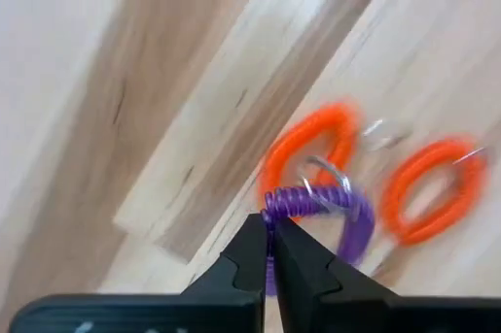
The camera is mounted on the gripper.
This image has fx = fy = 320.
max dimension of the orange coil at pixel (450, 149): 57 mm
